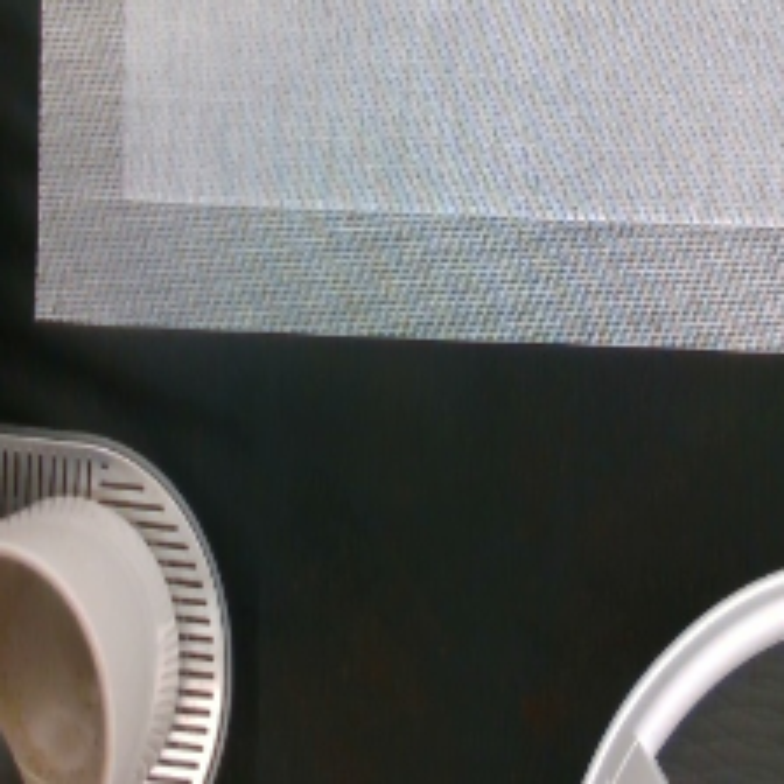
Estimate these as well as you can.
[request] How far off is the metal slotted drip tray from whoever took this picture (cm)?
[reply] approximately 40.8 centimetres
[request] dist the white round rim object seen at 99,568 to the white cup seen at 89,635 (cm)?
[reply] approximately 3.9 centimetres
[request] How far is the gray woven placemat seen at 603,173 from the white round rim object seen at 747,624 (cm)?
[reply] approximately 16.2 centimetres
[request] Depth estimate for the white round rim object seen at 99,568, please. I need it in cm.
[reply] approximately 35.5 centimetres
